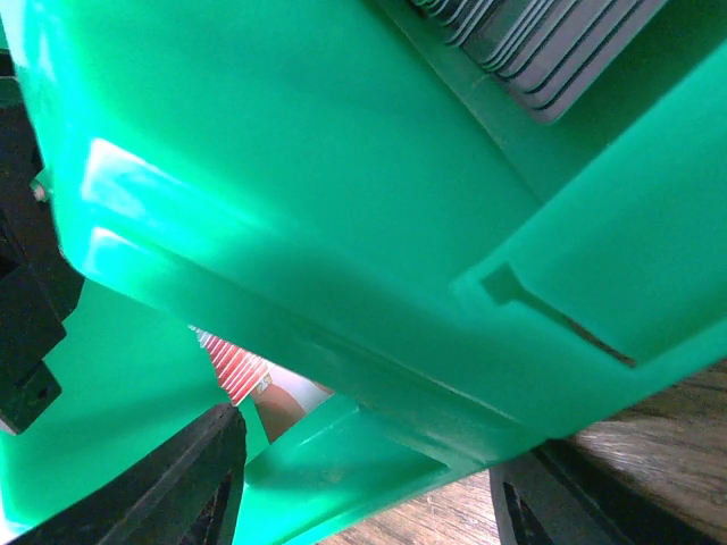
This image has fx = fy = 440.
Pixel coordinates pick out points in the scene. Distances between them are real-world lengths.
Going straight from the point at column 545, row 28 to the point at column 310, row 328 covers 7.2 cm.
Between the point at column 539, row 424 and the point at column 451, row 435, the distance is 1.4 cm.
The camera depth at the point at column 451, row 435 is 7.2 cm.
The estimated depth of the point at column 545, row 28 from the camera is 8.2 cm.
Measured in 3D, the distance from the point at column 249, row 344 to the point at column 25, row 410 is 8.7 cm.
